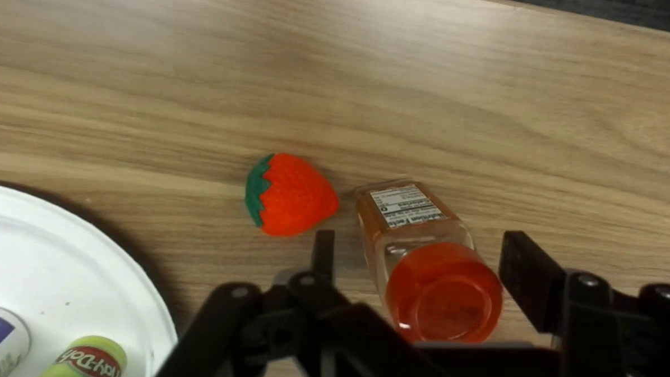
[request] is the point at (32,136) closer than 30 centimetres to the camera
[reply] Yes.
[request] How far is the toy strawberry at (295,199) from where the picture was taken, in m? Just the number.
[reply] 0.204
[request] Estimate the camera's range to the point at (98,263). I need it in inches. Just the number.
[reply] 9.1
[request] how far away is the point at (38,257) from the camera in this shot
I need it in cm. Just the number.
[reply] 24.3
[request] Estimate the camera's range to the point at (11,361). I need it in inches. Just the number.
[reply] 9.5
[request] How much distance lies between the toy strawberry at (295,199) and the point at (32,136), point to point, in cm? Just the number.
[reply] 14.7
